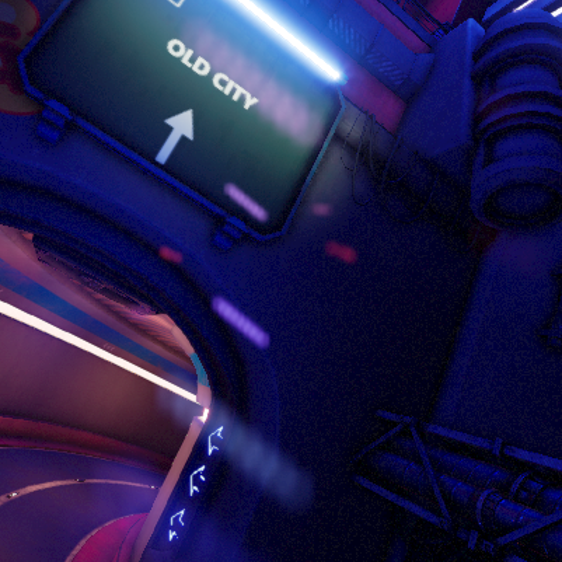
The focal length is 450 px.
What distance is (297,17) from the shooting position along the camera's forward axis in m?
16.5

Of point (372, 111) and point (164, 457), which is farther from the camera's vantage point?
point (164, 457)

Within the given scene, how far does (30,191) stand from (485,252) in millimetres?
15289

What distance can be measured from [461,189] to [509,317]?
456 centimetres

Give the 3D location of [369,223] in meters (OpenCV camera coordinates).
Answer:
(2.80, -1.89, 14.64)

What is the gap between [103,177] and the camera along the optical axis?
10862 mm

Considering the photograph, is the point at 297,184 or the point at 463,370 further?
the point at 463,370

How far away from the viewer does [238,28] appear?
483 inches

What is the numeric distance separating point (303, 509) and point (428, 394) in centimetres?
542

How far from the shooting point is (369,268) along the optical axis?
1449 cm

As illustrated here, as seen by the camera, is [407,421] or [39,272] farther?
[39,272]

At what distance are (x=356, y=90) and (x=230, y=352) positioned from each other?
11.2m

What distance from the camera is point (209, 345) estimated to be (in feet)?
48.0

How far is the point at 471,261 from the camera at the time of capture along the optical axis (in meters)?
16.6

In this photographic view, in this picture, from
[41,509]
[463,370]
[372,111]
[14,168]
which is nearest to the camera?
[14,168]

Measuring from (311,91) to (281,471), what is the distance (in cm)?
1089

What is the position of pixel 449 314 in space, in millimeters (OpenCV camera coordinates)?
(5653, 1083, 15889)

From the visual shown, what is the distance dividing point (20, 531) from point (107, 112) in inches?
790

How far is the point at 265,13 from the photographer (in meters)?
12.0

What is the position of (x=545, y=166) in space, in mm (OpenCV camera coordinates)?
(6799, -3016, 12049)

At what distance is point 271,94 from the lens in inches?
496

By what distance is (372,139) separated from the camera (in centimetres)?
1422

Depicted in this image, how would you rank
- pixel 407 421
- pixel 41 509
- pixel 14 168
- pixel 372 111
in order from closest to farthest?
1. pixel 14 168
2. pixel 407 421
3. pixel 372 111
4. pixel 41 509
